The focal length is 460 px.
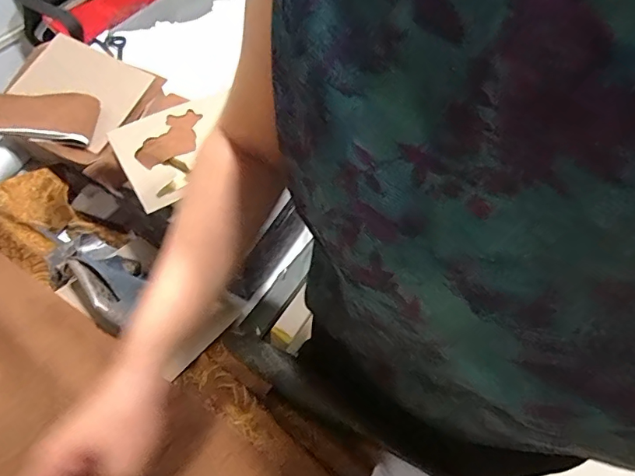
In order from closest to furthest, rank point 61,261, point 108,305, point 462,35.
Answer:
point 462,35 < point 108,305 < point 61,261

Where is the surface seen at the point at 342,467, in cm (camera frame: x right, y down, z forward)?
(2.8, 28.0, 55.2)

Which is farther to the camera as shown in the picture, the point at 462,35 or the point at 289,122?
the point at 289,122

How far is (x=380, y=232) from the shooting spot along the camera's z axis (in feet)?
0.79

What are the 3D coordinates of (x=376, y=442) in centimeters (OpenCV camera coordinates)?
(7.2, 26.1, 57.9)

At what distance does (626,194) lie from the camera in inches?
6.47

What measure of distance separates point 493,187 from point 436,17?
72 millimetres

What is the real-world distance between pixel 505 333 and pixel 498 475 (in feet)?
1.47

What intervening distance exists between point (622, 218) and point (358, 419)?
1.623ft

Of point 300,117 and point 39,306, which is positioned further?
point 39,306

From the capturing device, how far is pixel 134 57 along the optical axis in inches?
43.33

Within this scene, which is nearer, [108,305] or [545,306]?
[545,306]

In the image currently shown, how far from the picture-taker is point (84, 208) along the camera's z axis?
723 millimetres

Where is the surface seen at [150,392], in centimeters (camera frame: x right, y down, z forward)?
(-12.3, 11.4, 32.0)

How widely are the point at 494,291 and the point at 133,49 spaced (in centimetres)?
114.4

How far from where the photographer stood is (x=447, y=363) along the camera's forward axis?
0.26m

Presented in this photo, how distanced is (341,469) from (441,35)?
511 millimetres

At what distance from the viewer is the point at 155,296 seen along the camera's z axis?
350 millimetres

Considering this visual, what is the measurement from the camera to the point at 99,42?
1074 mm

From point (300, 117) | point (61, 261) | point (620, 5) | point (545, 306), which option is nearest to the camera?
point (620, 5)

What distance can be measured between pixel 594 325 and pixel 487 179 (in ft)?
0.24

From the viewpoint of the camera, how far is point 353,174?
0.783 ft

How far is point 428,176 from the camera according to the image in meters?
0.22
